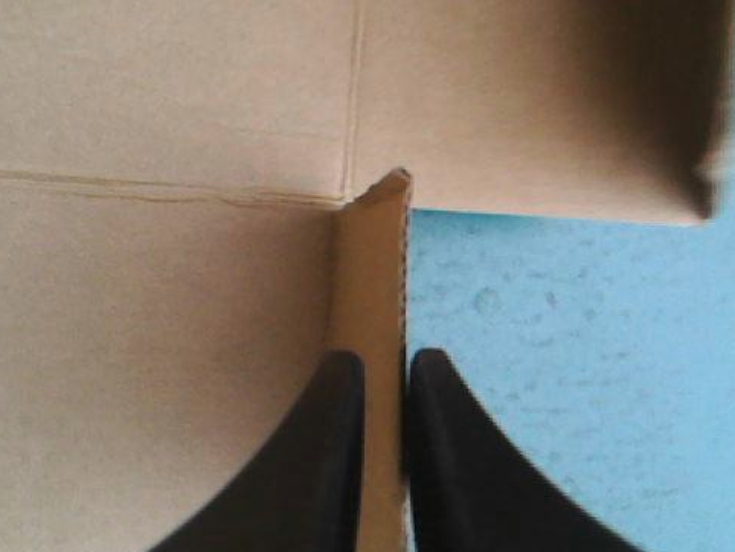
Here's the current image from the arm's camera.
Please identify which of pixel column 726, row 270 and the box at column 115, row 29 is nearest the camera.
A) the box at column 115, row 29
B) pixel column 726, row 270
A

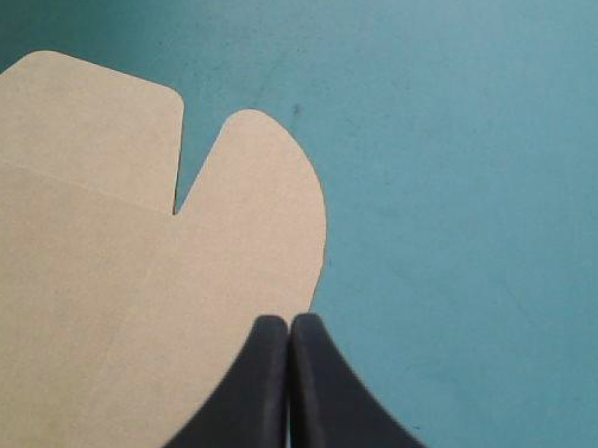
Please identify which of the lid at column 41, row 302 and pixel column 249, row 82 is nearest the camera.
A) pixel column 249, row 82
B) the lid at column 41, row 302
B

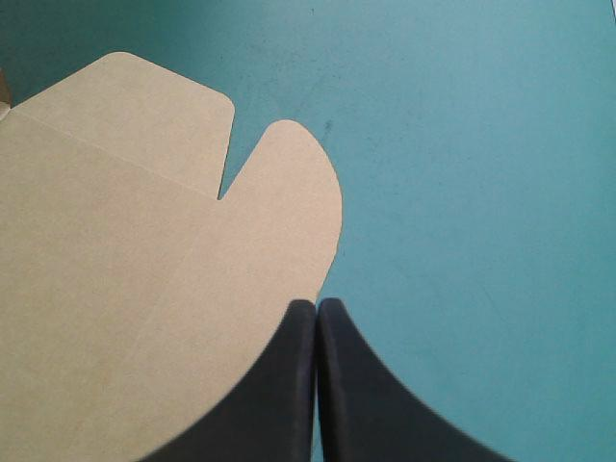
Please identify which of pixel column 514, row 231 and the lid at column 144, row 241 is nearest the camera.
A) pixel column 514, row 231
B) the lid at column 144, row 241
B

